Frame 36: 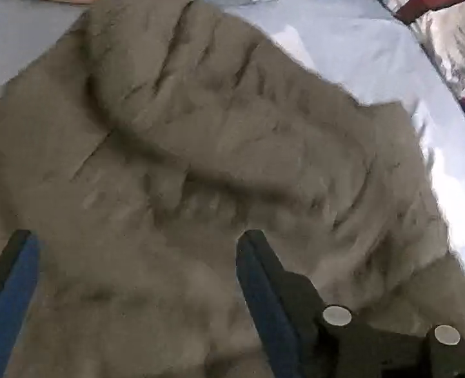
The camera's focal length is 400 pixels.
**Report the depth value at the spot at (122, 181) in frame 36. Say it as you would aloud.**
twenty-four centimetres

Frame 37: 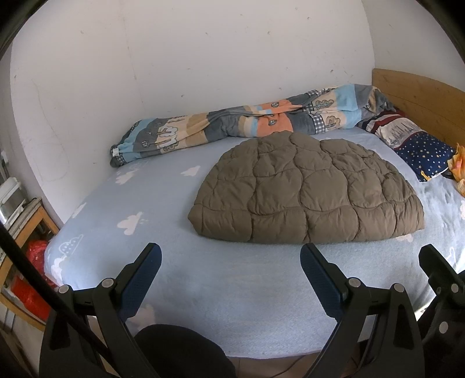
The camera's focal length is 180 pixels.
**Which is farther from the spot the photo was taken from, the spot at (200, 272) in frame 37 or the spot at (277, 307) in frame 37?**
the spot at (200, 272) in frame 37

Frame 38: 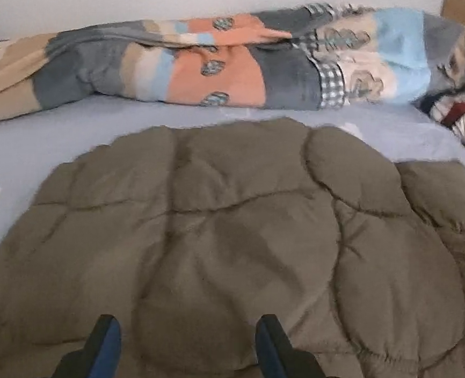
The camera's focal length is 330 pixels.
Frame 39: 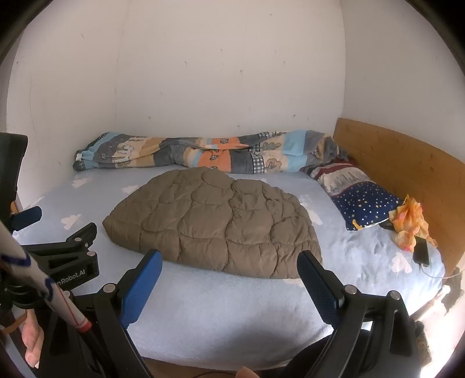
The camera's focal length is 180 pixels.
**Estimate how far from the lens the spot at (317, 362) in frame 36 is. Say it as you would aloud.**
seven centimetres

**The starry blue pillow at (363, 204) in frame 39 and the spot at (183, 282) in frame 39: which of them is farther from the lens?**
the starry blue pillow at (363, 204) in frame 39

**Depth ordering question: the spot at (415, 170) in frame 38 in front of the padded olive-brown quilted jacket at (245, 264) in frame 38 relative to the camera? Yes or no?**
no

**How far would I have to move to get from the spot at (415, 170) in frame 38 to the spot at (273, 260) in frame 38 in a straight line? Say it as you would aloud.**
eighteen centimetres

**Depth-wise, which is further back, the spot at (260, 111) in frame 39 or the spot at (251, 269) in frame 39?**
the spot at (260, 111) in frame 39

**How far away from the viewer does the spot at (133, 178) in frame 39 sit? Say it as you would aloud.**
eighty-one centimetres

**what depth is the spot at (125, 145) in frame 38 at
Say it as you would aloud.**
twenty-six centimetres

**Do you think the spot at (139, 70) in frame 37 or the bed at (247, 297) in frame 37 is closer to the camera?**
the bed at (247, 297) in frame 37

